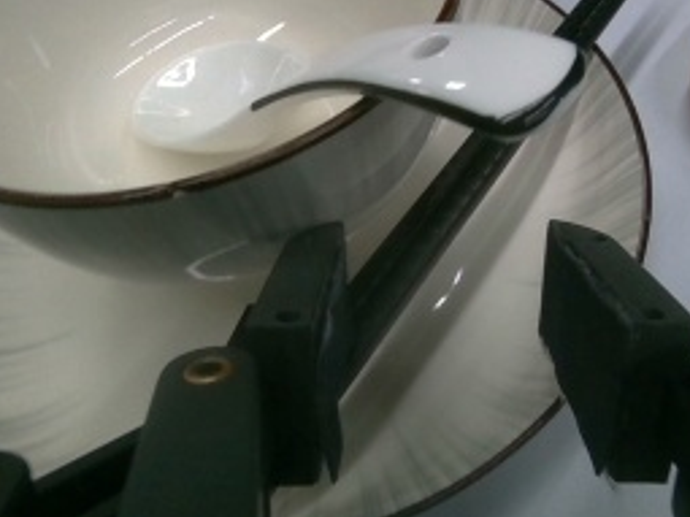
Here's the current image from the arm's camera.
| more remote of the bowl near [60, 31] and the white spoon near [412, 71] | the bowl |
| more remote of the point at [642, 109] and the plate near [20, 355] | the point at [642, 109] |
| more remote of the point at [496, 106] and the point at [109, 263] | the point at [109, 263] |
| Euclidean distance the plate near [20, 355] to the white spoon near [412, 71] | 5 inches |
